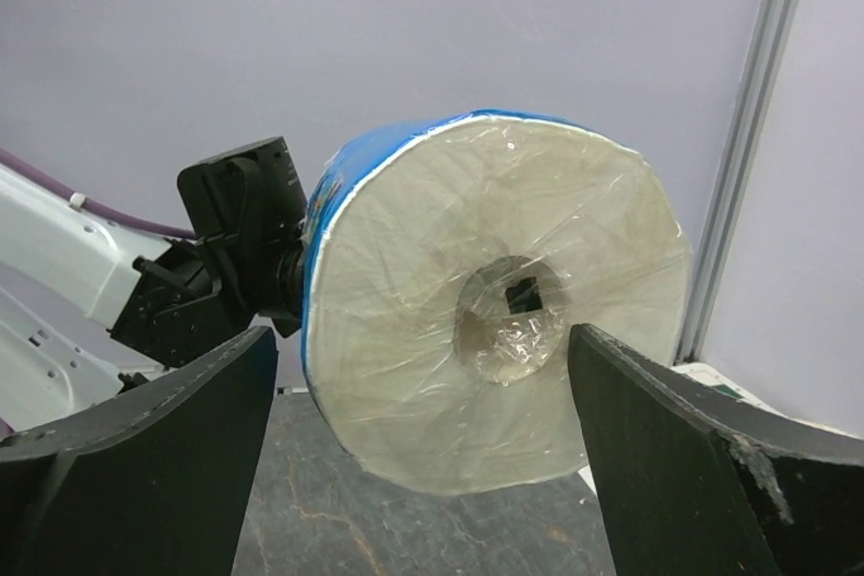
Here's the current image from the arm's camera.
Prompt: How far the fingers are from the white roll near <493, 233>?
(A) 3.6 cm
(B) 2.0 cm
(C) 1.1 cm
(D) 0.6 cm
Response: (A)

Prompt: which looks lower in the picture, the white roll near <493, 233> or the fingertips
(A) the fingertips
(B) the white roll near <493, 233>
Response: (A)

